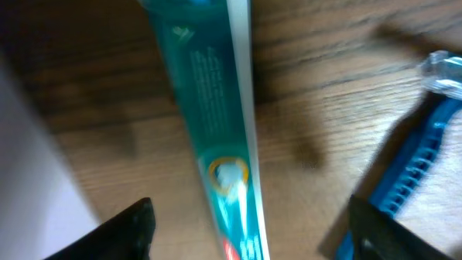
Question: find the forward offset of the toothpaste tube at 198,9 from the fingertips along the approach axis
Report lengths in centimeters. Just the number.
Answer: 1.2

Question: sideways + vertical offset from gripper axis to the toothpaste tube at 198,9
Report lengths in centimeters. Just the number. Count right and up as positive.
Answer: -1.4, 7.0

